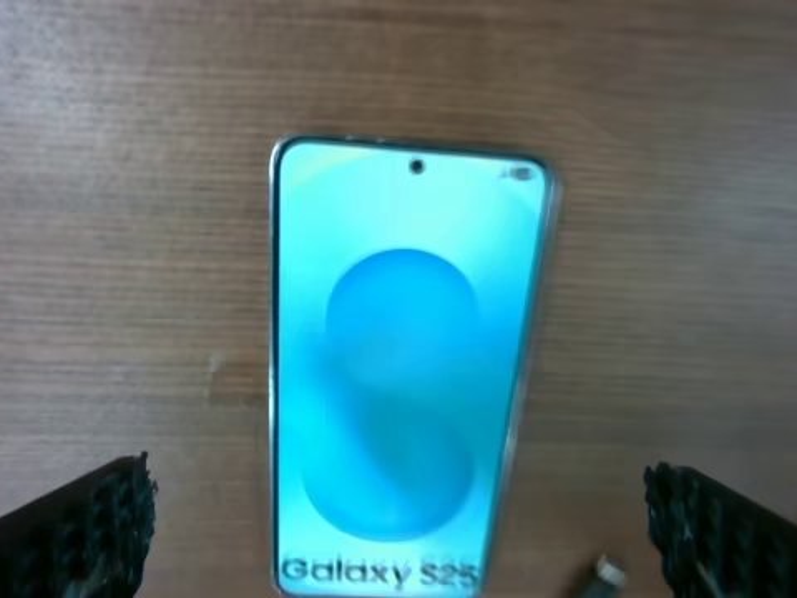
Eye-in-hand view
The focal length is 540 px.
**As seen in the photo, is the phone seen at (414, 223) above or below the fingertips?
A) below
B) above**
B

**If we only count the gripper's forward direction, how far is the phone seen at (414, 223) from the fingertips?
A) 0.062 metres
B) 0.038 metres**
A

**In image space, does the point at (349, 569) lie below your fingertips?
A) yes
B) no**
A

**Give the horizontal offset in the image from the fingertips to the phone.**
0.001 metres right.

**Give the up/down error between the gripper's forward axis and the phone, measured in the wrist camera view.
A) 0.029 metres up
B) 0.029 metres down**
A

